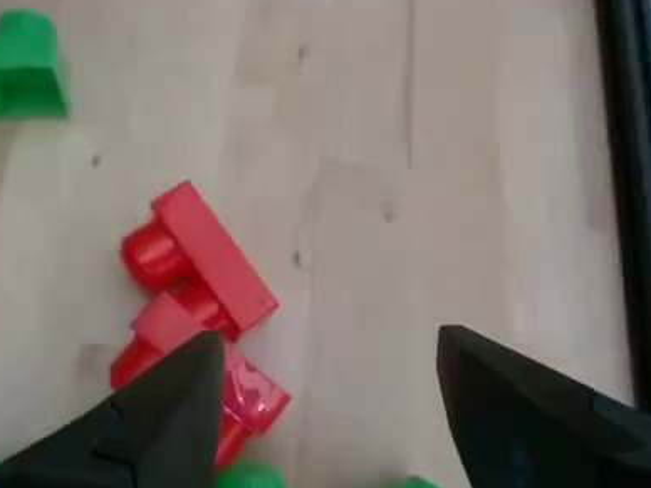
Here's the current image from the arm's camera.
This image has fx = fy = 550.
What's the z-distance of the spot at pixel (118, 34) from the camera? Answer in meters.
0.25 meters
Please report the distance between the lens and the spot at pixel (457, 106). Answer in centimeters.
29 centimeters
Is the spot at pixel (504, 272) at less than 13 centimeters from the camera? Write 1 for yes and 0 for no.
0
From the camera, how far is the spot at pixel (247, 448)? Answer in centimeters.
21 centimeters
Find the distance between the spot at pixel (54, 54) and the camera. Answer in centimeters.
21 centimeters
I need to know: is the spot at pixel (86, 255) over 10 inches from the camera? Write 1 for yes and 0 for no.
0
